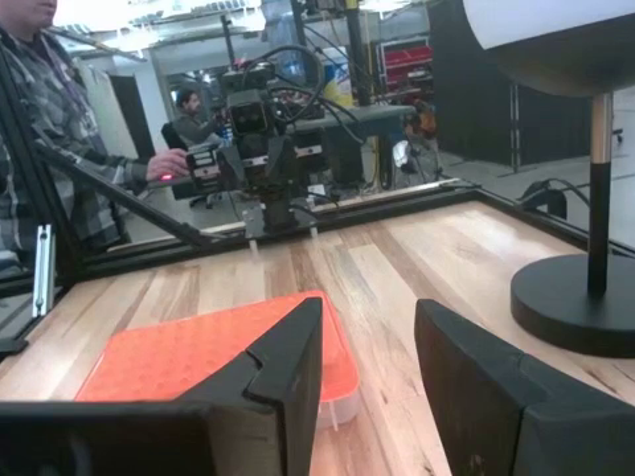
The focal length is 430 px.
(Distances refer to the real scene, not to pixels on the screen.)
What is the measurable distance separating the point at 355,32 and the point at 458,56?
8.112 feet

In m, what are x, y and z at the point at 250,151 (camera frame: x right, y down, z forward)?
(-0.087, -0.113, 0.566)

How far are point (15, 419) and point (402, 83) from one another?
4.53m

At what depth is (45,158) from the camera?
714mm

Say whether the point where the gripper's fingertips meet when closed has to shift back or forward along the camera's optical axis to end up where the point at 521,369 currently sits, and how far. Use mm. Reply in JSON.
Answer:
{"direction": "back", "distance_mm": 42}

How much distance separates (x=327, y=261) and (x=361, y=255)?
0.05 meters

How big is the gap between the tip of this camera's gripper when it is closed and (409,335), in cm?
32.9

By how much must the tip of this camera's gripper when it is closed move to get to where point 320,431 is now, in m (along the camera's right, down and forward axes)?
(-0.011, 0.126, 0.212)

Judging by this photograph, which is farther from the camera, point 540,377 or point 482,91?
point 482,91

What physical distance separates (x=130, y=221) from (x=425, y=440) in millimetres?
752

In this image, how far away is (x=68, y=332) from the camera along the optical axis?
547 millimetres

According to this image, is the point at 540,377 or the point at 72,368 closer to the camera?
the point at 540,377

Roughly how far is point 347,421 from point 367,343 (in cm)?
10.0

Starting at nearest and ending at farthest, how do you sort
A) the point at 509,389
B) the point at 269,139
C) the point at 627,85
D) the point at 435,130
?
the point at 509,389
the point at 627,85
the point at 269,139
the point at 435,130

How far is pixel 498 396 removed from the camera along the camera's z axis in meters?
0.06

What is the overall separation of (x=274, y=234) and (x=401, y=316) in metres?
0.37

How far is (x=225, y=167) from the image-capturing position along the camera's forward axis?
0.56 metres

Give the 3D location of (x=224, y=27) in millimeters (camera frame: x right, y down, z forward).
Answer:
(-872, -1975, 4039)

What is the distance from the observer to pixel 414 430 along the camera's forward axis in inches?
12.12

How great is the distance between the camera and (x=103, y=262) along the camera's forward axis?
2.608 feet

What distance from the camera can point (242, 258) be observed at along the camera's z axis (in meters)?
0.70

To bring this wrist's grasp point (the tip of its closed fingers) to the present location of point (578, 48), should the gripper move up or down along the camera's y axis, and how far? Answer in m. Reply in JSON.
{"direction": "up", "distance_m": 0.150}

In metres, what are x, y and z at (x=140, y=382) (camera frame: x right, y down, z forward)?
(-0.130, 0.107, 0.318)

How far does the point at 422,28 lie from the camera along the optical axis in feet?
13.07

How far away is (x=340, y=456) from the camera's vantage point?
0.971ft

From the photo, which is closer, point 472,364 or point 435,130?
point 472,364

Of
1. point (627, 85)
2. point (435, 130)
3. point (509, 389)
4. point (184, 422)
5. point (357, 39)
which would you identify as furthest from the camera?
point (435, 130)
